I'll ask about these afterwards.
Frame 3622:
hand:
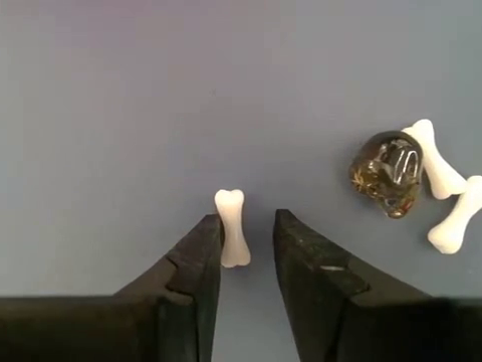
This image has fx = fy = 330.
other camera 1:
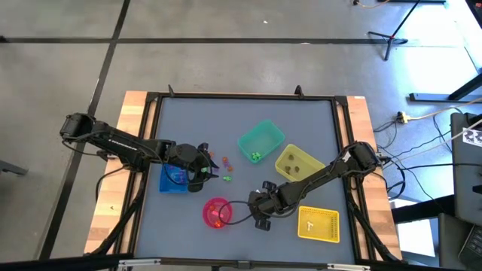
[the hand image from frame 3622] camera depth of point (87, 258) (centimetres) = 10.9
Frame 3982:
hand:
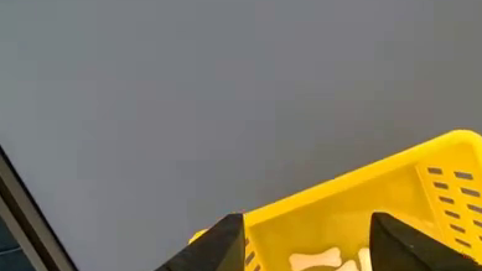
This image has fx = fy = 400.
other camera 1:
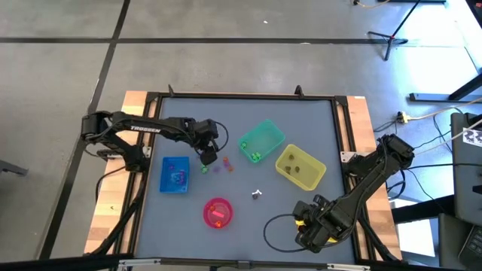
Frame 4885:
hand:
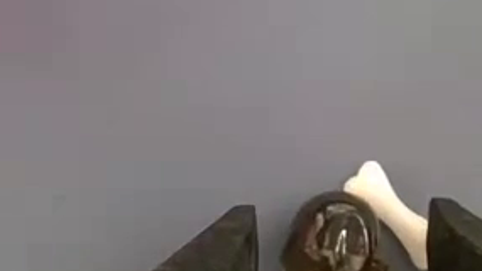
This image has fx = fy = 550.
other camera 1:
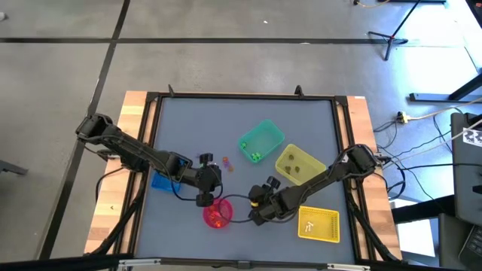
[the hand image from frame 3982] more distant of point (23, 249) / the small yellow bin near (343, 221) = point (23, 249)
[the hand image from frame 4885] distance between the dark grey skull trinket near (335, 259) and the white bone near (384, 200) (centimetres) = 1.8
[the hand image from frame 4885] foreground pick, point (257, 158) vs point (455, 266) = point (455, 266)
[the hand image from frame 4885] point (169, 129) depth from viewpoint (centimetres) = 11.7
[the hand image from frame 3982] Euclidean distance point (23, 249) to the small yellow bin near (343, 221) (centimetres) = 17.4
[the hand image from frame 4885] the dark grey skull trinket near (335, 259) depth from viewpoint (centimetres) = 9.8
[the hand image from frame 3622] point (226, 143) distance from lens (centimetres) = 10.6
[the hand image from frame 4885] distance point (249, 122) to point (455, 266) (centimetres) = 5.1
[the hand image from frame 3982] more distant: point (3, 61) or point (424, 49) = point (3, 61)
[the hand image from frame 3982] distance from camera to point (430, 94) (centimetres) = 18.3
